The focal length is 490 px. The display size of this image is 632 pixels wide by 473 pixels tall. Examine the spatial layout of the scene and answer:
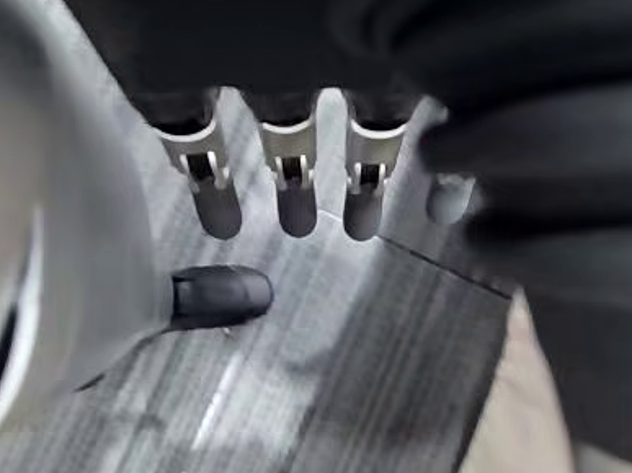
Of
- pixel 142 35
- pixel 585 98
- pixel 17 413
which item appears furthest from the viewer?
pixel 17 413

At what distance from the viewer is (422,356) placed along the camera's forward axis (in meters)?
0.579

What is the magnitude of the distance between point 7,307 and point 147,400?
45.1cm

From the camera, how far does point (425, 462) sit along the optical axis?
0.568 meters

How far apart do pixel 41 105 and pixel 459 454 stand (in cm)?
58.1

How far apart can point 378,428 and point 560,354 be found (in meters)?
0.534

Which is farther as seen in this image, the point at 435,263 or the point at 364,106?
the point at 435,263

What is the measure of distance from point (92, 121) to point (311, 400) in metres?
0.448

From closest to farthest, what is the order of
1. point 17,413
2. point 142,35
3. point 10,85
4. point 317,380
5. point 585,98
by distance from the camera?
point 585,98 → point 142,35 → point 10,85 → point 17,413 → point 317,380

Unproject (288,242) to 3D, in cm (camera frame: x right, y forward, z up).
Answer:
(-3.2, 57.3, -0.8)

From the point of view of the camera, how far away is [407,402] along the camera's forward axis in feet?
1.876

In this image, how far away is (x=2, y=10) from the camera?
0.122 meters

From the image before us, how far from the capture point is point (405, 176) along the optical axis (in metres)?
0.595

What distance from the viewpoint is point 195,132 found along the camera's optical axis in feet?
0.432

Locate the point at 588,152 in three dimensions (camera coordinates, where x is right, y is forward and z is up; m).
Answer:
(0.030, 0.054, 0.009)

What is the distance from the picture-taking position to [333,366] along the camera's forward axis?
56.7 cm

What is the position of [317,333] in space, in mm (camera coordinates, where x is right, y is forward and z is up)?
(2, 568, -114)

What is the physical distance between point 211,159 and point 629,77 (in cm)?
11.1

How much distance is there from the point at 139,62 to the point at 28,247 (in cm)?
7.2

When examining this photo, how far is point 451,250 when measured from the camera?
0.592 metres

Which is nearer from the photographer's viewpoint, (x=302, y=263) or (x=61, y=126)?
(x=61, y=126)

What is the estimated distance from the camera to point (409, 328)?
58.0 cm

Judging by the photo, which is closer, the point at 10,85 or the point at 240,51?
the point at 240,51
